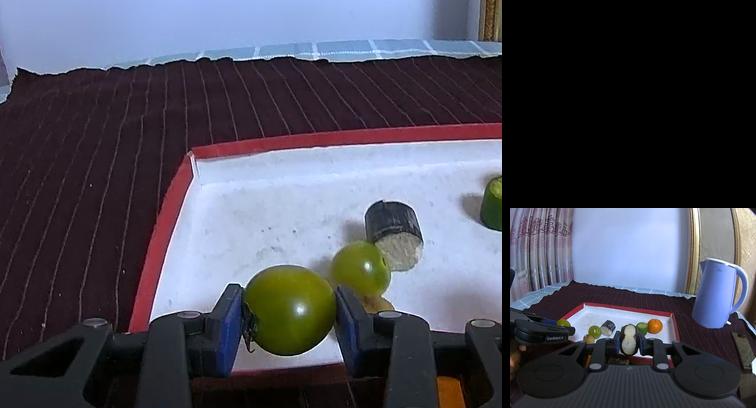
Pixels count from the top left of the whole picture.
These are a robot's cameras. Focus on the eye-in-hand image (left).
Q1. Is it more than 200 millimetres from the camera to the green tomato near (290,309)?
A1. No

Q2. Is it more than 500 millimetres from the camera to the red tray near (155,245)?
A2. No

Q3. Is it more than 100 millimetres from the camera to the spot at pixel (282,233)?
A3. Yes

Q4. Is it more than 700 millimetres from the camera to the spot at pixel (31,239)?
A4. No

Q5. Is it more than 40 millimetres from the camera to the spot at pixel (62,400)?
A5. Yes

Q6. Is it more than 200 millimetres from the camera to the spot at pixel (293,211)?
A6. Yes

